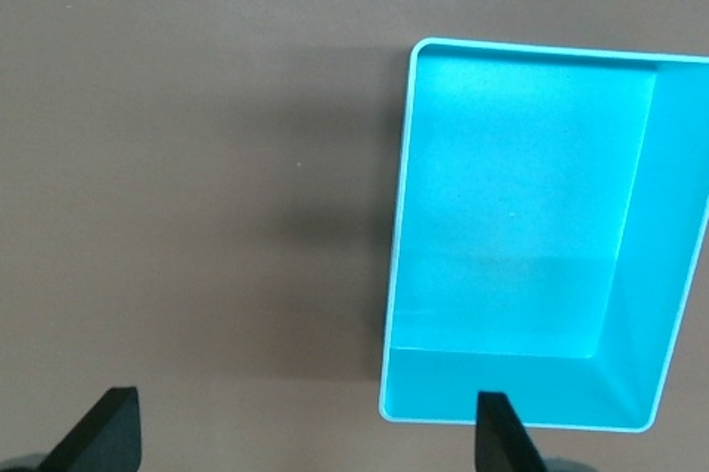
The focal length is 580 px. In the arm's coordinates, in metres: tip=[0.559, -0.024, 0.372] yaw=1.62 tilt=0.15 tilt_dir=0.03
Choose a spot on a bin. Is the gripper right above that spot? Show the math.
Bin: pixel (689, 240)
Going straight down, the gripper lands at: (336, 154)
Gap right in the picture ≈ 0.282 m
Gap up in the picture ≈ -0.054 m
Picture right, in the arm's axes = (cos(yaw), sin(yaw)) = (cos(1.62), sin(1.62)) = (-0.049, 0.999)
Picture up, in the arm's axes = (-sin(yaw), cos(yaw)) = (-0.999, -0.049)
Move = gap right × picture right + gap up × picture up = 0.282 × (-0.049, 0.999) + (-0.054) × (-0.999, -0.049) = (0.040, 0.284) m
New position = tip + move = (0.559, -0.024) + (0.040, 0.284) = (0.599, 0.260) m
Length of the move = √(0.040² + 0.284²) = 0.287 m
Lined up (within 0.02 m)? 0.287 ≥ 0.02, so no
